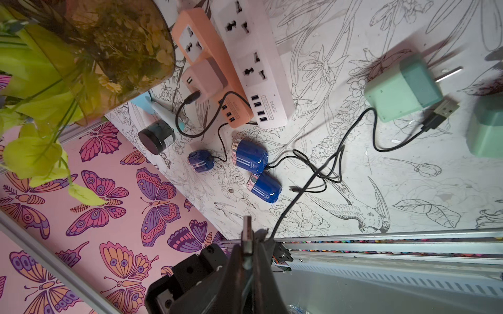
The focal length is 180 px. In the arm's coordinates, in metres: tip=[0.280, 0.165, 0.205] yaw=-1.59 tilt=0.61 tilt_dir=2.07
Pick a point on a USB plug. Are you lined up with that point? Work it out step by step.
USB plug: at (246, 230)
Going straight down, the gripper lands at: (254, 243)
Error right in the picture ≈ -0.009 m
Error up in the picture ≈ -0.005 m, after correcting for the viewing angle (in raw pixels, the point is above the landing spot)
Picture right, in the arm's axes = (cos(yaw), sin(yaw)) = (cos(-1.59), sin(-1.59)) = (-0.019, -1.000)
Picture up, in the arm's axes = (-sin(yaw), cos(yaw)) = (1.000, -0.019)
Move = error right * picture right + error up * picture up = -0.009 * (-0.019, -1.000) + (-0.005) * (1.000, -0.019) = (-0.005, 0.009) m
New position = tip + move = (0.280, 0.165) + (-0.005, 0.009) = (0.275, 0.174) m
Distance to move = sqrt((-0.005)^2 + 0.009^2) = 0.010 m
Lined up (within 0.02 m)? 0.010 < 0.02, so yes
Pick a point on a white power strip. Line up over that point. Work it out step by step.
White power strip: at (253, 67)
Going straight down, the gripper lands at: (254, 243)
Error right in the picture ≈ -0.097 m
Error up in the picture ≈ 0.026 m
Picture right, in the arm's axes = (cos(yaw), sin(yaw)) = (cos(-1.59), sin(-1.59)) = (-0.019, -1.000)
Picture up, in the arm's axes = (-sin(yaw), cos(yaw)) = (1.000, -0.019)
Move = error right * picture right + error up * picture up = -0.097 * (-0.019, -1.000) + 0.026 * (1.000, -0.019) = (0.028, 0.097) m
New position = tip + move = (0.280, 0.165) + (0.028, 0.097) = (0.308, 0.262) m
Distance to move = sqrt(0.028^2 + 0.097^2) = 0.101 m
Already lined up (within 0.02 m)? 0.101 >= 0.02, so no
